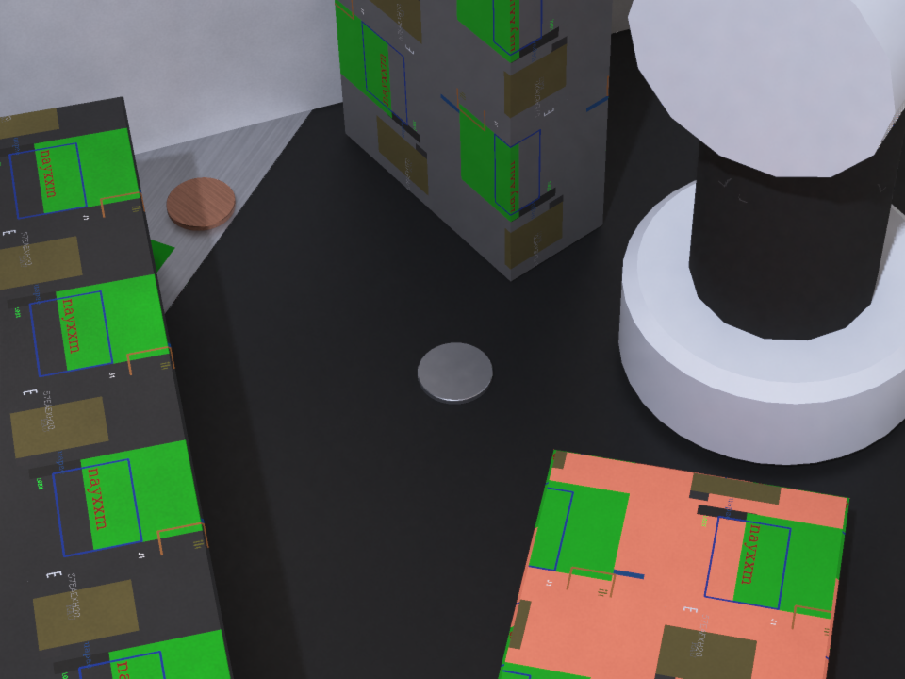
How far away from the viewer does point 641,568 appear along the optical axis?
0.549 m

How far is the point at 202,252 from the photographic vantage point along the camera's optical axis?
66.5 centimetres

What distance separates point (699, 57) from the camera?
0.516 meters

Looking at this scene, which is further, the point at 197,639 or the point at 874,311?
the point at 874,311

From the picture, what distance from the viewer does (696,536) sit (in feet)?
1.822

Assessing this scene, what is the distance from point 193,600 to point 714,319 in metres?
0.174

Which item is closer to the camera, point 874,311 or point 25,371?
point 25,371

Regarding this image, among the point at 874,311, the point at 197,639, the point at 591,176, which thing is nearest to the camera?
the point at 197,639

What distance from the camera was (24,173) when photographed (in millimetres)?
597

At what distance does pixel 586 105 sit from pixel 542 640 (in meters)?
0.167

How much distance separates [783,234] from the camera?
56.1cm

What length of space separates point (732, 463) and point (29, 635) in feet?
0.687

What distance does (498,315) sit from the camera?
0.647 metres

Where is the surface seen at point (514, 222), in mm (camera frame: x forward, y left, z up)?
(636, -18, 34)

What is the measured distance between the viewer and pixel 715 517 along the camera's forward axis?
0.559 m

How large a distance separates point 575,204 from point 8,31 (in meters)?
0.175

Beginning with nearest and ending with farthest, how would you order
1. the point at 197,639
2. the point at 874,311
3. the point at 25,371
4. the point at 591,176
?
the point at 197,639 < the point at 25,371 < the point at 874,311 < the point at 591,176

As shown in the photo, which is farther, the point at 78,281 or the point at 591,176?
the point at 591,176

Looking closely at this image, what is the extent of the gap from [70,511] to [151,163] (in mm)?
194

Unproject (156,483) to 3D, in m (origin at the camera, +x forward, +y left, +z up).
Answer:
(0.527, 0.072, -0.035)

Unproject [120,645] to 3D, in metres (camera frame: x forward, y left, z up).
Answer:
(0.498, 0.076, -0.070)

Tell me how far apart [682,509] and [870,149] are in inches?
4.33

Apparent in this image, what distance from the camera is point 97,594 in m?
0.507
